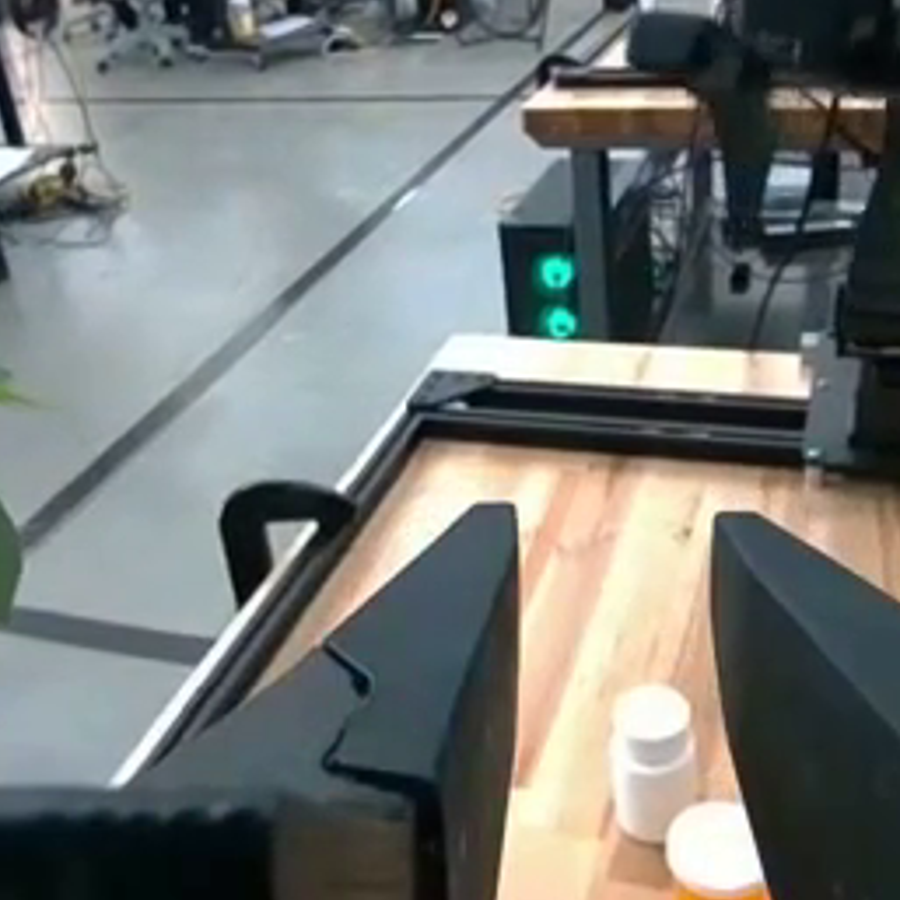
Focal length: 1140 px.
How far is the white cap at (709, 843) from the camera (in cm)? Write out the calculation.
True size ≈ 4.1 cm
Edges: (699, 803), (723, 898)
Size in the image = √((723 - 699)² + (898 - 803)²) = 98 px
Depth = focal length · true size / size in the image = 1140 · 4.1 / 98 = 47.7 cm
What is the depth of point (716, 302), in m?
2.90
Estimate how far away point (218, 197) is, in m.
4.43
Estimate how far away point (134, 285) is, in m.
3.68
